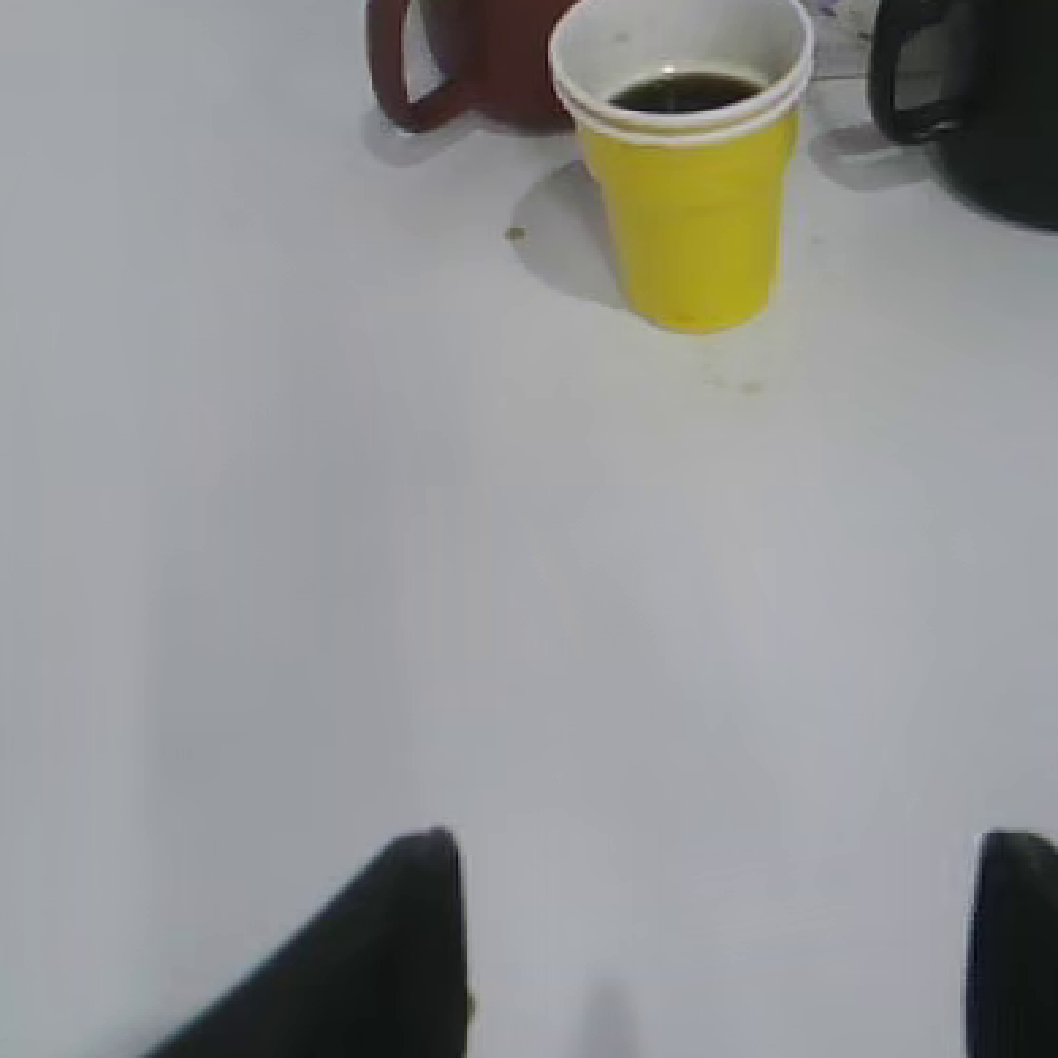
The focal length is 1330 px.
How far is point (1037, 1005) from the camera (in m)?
0.099
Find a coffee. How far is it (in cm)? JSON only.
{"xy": [676, 93], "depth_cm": 39.2}
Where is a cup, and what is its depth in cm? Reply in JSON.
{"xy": [690, 180], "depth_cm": 35.3}
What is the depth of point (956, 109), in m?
0.422
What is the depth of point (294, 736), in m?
0.327
